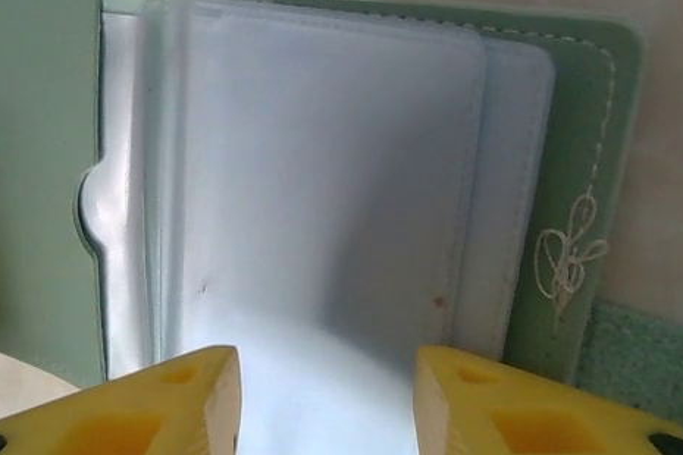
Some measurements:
The side of the gripper that the card holder at pixel (0, 135) is on is the left.
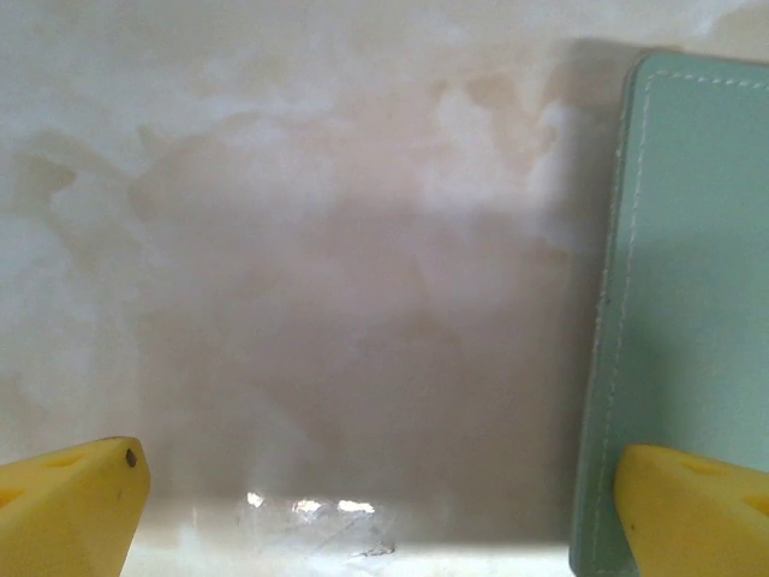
The side of the gripper that the green cover at pixel (691, 301) is on is the right.
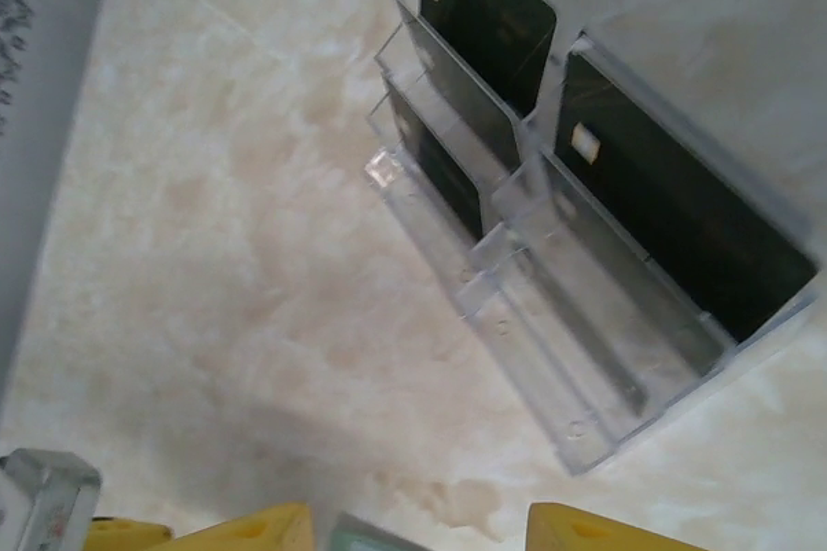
The side of the gripper that the credit cards at pixel (671, 201) is on is the right.
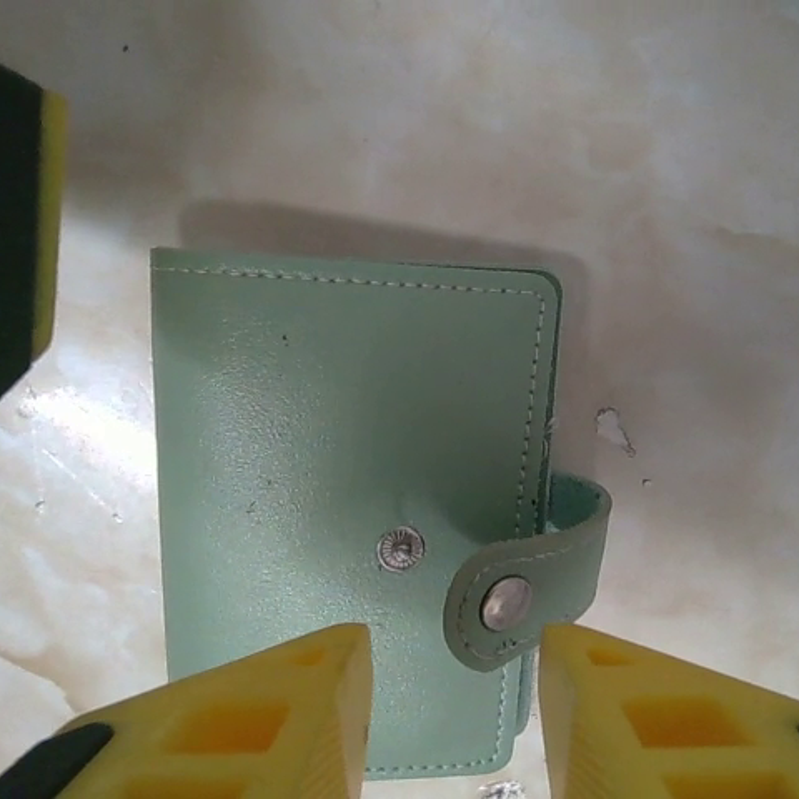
The side of the gripper that the sage-green card holder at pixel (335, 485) is on is the left.
